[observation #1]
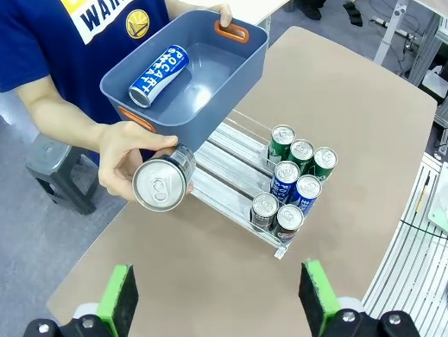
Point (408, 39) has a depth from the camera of 230.1 cm.
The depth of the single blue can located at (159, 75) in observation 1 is 53.3 cm.
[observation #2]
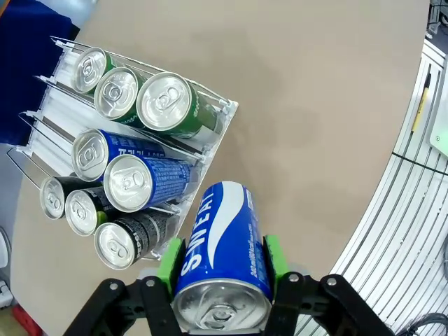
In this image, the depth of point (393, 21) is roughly 29.0 cm.
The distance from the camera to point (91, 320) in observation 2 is 7.6 cm.
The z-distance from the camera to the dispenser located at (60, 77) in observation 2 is 39.5 cm.
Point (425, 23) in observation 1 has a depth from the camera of 248.9 cm.
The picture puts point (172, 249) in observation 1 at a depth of 69.1 cm.
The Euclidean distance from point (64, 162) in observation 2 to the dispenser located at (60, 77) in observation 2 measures 16.9 cm.
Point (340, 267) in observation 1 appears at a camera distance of 65.9 cm.
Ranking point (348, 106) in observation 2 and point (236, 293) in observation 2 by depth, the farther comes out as point (348, 106) in observation 2.
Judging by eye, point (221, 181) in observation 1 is 76.3 cm from the camera.
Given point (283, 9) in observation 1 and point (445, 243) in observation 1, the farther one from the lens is point (283, 9) in observation 1.
